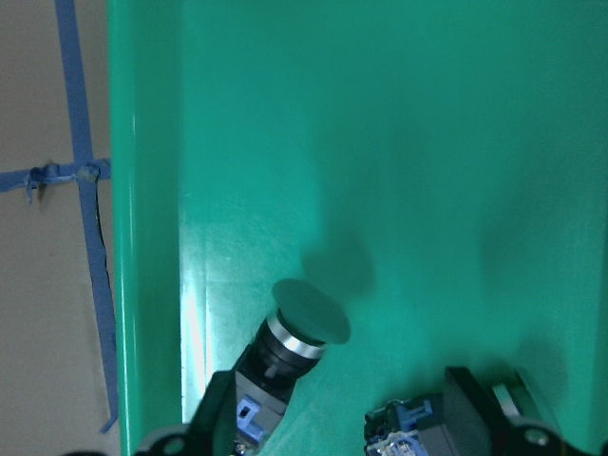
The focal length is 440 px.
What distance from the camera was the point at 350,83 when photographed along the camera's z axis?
0.201 meters

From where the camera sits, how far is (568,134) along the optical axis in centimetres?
19.5

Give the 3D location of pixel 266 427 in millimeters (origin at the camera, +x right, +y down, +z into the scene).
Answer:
(-18, 85, 184)

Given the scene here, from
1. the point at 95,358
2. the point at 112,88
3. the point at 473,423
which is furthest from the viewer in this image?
the point at 95,358

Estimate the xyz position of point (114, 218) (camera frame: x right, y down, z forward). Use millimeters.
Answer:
(-86, -3, 194)

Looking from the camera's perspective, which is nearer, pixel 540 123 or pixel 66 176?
pixel 540 123

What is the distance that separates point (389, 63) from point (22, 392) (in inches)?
10.01

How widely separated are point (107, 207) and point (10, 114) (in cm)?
6.7

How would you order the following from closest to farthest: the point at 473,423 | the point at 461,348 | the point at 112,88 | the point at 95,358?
the point at 473,423 → the point at 112,88 → the point at 461,348 → the point at 95,358

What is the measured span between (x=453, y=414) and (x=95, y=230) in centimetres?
18.4

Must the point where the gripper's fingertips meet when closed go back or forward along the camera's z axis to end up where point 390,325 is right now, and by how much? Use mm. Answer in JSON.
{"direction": "forward", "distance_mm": 51}

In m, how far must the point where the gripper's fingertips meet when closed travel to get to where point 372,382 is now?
0.061

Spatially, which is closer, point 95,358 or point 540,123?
point 540,123

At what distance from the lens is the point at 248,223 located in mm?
212

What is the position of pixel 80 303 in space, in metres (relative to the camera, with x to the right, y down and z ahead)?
(-0.118, 0.041, 0.226)

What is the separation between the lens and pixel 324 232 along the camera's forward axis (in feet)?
0.686

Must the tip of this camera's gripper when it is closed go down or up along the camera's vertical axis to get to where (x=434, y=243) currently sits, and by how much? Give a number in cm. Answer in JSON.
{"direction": "up", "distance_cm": 5.1}

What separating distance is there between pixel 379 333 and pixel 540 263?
0.081m

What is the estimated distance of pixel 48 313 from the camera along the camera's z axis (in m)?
0.229

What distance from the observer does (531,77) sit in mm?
194

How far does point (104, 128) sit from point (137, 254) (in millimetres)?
67

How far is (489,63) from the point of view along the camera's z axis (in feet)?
0.639

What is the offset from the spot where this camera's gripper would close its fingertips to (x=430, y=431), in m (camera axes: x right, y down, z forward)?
(0.040, 0.027, 0.024)

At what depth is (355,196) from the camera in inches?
8.12

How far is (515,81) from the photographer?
195 millimetres

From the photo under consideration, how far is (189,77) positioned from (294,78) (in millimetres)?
50
